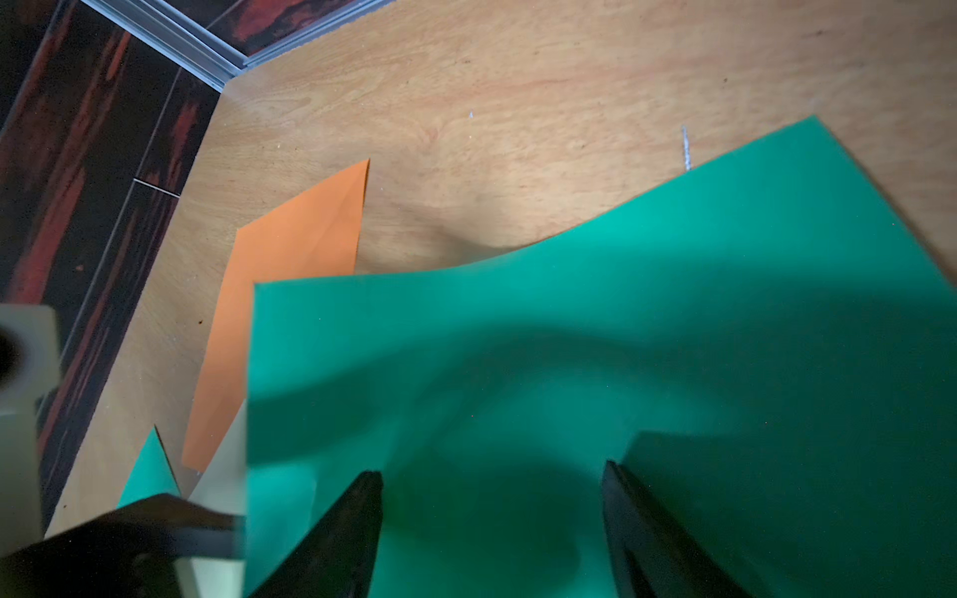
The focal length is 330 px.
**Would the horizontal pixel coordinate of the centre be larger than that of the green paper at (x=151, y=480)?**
Yes.

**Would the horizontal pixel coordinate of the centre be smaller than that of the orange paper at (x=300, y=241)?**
No.

